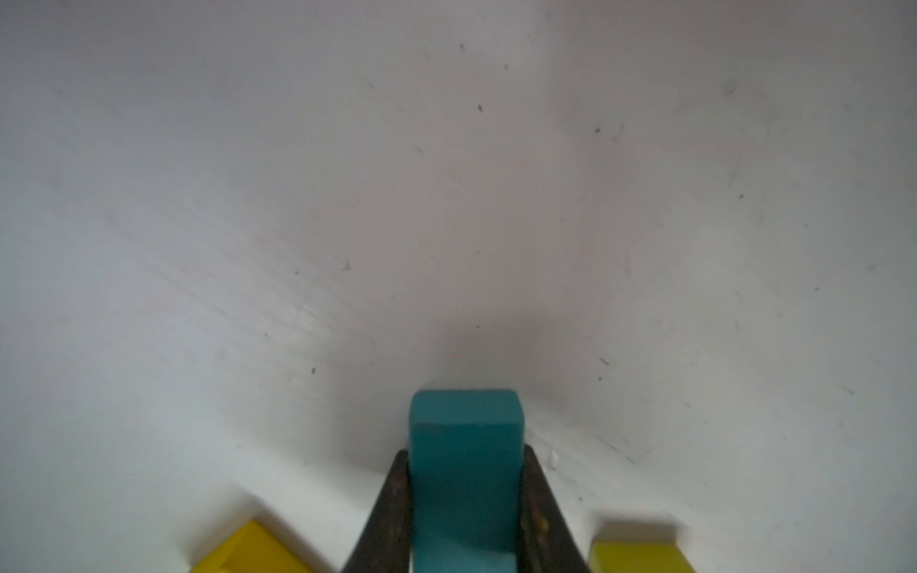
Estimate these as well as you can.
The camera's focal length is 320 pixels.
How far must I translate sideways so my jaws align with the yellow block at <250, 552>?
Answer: left: 5.9 cm
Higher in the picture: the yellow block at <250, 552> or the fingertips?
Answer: the fingertips
